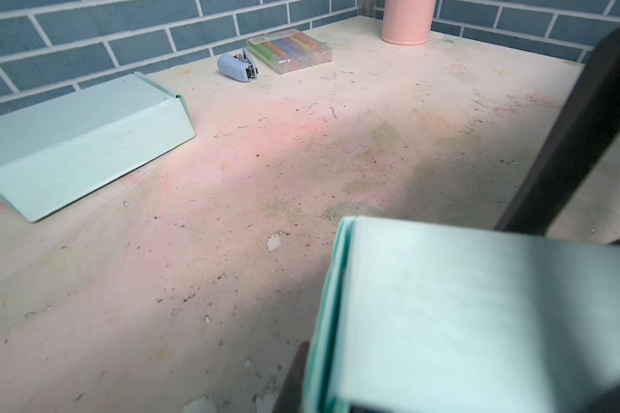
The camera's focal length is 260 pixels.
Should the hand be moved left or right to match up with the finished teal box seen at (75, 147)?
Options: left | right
left
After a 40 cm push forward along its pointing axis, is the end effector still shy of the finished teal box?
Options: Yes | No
No
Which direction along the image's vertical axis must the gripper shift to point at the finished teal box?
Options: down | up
up
